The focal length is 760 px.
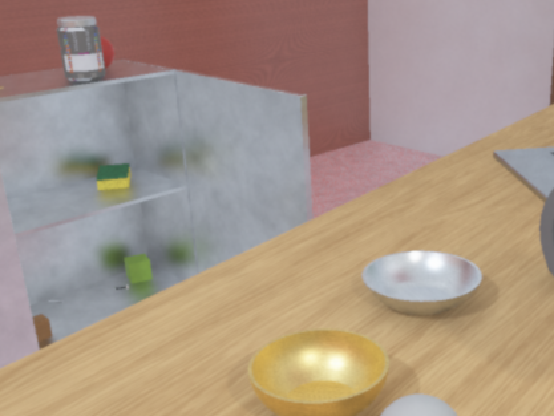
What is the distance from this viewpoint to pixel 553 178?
1.128m

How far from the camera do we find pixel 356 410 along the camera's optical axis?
1.922 feet

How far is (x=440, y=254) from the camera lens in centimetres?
84.0

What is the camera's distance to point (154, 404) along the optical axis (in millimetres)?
664

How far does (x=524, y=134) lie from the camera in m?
1.423

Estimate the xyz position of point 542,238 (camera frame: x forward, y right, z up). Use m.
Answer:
(0.469, 0.170, -0.019)

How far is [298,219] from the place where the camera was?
146.2 centimetres

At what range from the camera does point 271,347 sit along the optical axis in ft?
2.175

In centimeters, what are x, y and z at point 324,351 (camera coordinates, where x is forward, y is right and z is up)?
(67.8, 4.3, -12.9)

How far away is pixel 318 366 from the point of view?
675mm

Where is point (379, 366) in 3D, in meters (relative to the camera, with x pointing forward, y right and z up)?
(0.638, 0.087, -0.135)

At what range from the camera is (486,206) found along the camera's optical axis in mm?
1066
